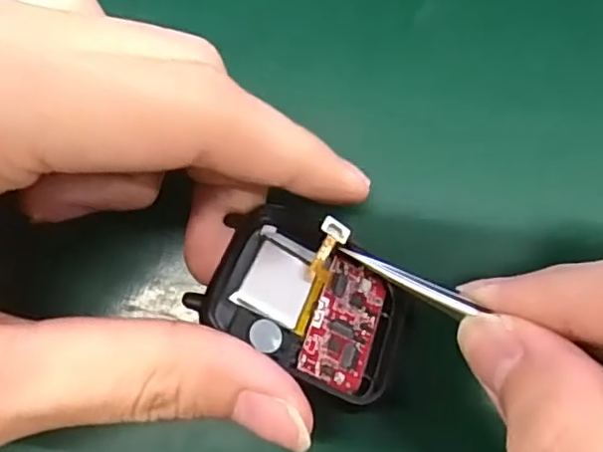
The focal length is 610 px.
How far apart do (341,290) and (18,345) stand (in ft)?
0.222

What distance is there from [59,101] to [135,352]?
0.046 m

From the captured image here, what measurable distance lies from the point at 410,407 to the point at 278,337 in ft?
0.135

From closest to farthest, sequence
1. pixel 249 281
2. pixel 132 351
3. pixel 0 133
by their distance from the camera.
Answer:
pixel 0 133
pixel 132 351
pixel 249 281

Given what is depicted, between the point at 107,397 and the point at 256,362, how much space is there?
2.7 cm

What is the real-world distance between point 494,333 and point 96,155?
0.082m

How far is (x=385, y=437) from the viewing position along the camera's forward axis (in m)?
0.144

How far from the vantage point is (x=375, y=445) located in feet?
0.471

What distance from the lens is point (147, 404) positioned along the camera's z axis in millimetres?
112

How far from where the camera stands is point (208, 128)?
10.8cm

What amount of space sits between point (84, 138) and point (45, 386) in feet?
0.145

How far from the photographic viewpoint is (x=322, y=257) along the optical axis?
14.0 cm

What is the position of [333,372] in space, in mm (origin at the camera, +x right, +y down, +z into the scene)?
(7, 31, 131)

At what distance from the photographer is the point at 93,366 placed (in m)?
0.109

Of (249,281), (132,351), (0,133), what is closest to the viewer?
(0,133)

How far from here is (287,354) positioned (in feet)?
0.416

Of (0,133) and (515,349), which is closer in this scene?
(0,133)

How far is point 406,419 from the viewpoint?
0.145m

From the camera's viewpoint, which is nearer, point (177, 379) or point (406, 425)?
point (177, 379)

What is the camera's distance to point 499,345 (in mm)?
119

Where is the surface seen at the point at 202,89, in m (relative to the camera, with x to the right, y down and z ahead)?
(-0.017, -0.024, 0.107)

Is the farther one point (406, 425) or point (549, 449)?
point (406, 425)

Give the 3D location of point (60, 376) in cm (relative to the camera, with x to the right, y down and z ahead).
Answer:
(-4.2, 2.7, 10.8)
